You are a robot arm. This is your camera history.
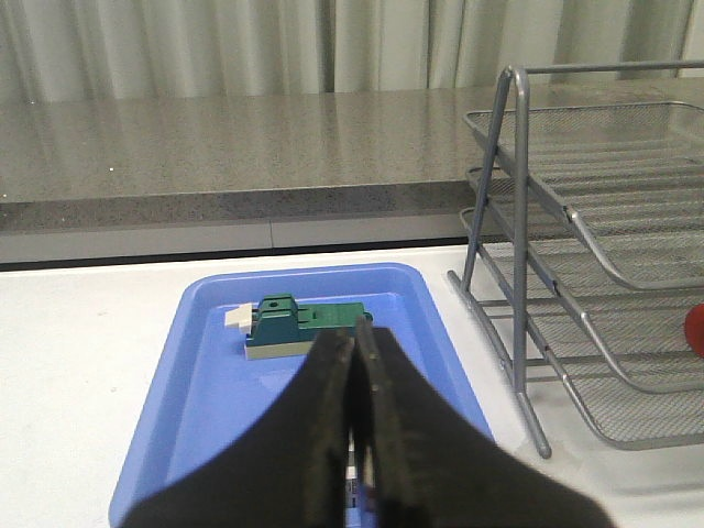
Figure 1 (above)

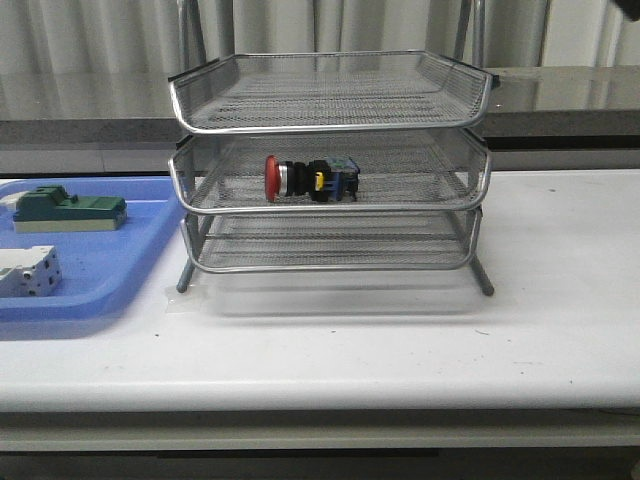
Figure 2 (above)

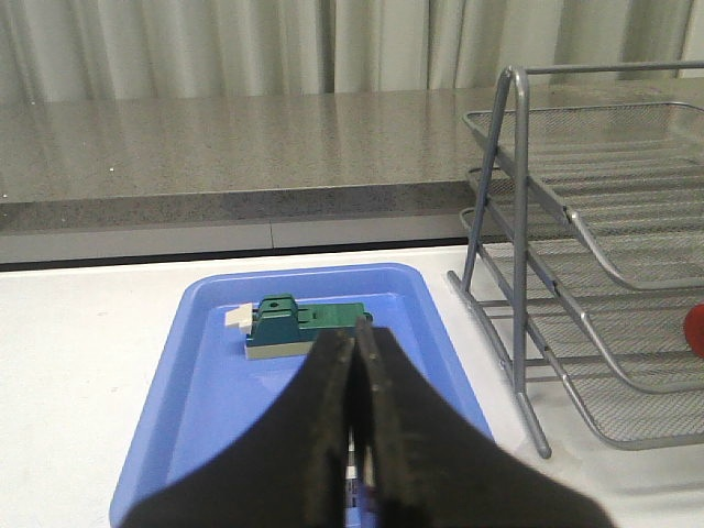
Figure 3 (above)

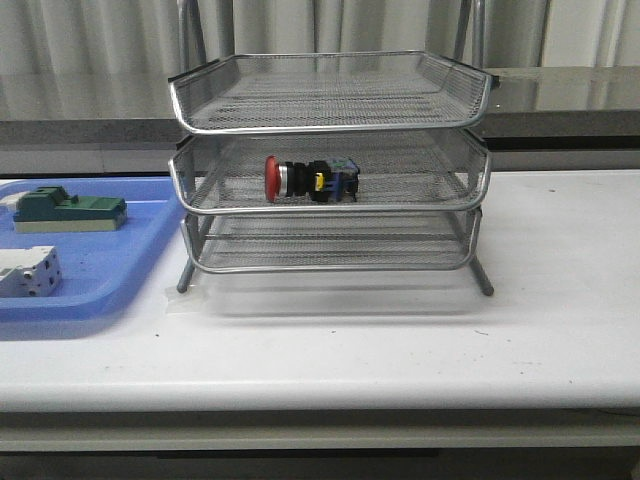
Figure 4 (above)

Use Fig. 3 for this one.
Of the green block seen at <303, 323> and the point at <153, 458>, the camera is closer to the point at <153, 458>.
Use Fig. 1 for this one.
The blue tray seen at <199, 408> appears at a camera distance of 47cm.
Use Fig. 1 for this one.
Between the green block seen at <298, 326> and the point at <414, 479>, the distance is 46cm.
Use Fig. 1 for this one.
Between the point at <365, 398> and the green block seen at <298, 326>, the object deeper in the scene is the green block seen at <298, 326>.
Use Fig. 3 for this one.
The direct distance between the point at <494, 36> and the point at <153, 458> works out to 111cm.
